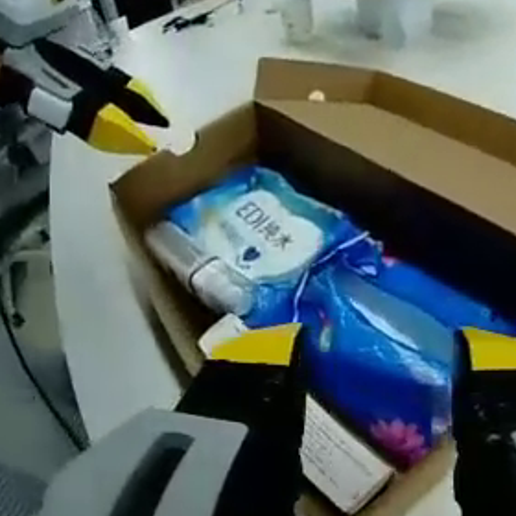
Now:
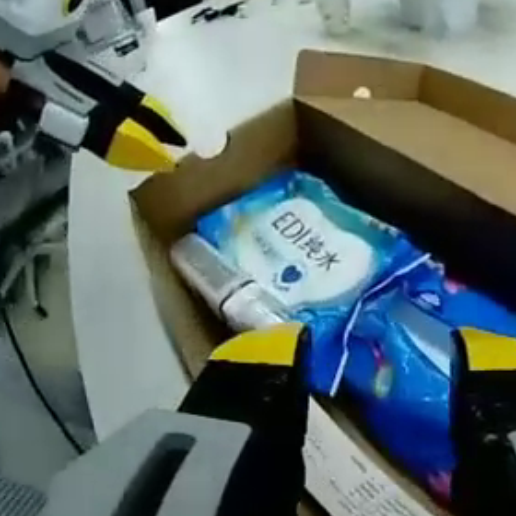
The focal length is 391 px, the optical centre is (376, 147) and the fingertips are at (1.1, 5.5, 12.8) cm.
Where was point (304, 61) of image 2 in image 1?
[264, 68]
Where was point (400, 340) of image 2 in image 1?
[339, 300]
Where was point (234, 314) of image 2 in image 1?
[202, 285]
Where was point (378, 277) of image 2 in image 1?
[323, 251]
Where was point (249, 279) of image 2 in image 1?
[214, 256]
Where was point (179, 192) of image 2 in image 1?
[153, 185]
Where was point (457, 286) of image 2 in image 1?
[394, 260]
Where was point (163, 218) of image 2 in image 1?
[139, 207]
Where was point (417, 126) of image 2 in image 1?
[365, 124]
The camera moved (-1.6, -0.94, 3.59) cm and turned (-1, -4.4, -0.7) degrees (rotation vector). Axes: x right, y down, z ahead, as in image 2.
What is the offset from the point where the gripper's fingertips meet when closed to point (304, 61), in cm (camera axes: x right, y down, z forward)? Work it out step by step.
Match in image 1: (264, 68)
Lens distortion: small
Without the rotation = (264, 68) rotated by (1, 4.4, 0.7) degrees = (296, 61)
Disparity in x = 296 - 304 = -8 px, too small to triangulate
Depth by eye ≈ 30.8 cm
Right of the camera ≈ -5.8 cm
Down from the camera ≈ -6.9 cm
Offset = (right, down, depth) - fingertips = (-5.8, -6.9, 30.8) - (1.1, 5.5, 12.8) = (-6.9, -12.4, 18.0) cm
Between the fingers? no
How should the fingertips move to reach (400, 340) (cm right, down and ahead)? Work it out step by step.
Match in image 1: (339, 300)
Lens distortion: too large to triangulate
Depth by eye ≈ 15.8 cm
Right of the camera ≈ 1.1 cm
Down from the camera ≈ 8.5 cm
Offset = (right, down, depth) - fingertips = (1.1, 8.5, 15.8) - (1.1, 5.5, 12.8) = (0.0, 3.0, 3.0) cm
Between the fingers? no
